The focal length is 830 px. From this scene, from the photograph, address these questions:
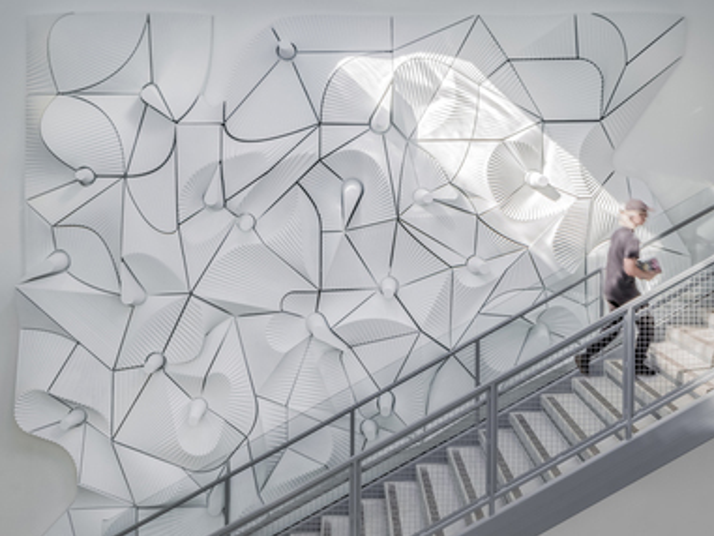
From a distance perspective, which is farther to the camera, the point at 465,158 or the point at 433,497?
the point at 465,158

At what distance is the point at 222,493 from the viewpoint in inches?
283

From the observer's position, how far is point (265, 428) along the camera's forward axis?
7.46 metres

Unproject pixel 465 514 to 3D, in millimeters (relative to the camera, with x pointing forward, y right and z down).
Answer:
(5140, 665, 1513)

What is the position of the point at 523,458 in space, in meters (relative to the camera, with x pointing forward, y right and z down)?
(5.89, 1.17, 1.34)

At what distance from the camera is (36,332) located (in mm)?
7423

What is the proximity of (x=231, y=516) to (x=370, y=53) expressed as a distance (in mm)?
4242

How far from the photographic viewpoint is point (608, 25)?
7538 millimetres

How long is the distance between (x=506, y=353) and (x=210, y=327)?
2.68 metres

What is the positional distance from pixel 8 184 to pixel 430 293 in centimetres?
398

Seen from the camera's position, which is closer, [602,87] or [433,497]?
[433,497]

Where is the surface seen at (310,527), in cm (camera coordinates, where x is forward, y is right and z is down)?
(634, -36, 197)

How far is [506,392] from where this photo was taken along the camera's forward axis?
602 cm

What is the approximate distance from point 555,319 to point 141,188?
3.89m

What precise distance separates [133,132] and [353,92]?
1993mm

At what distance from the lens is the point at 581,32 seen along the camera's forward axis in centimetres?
752

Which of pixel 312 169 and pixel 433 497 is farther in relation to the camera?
pixel 312 169

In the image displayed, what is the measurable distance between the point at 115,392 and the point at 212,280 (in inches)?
52.4

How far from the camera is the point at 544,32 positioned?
7.53 meters

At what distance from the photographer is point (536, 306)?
711cm

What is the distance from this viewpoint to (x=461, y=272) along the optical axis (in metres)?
7.56
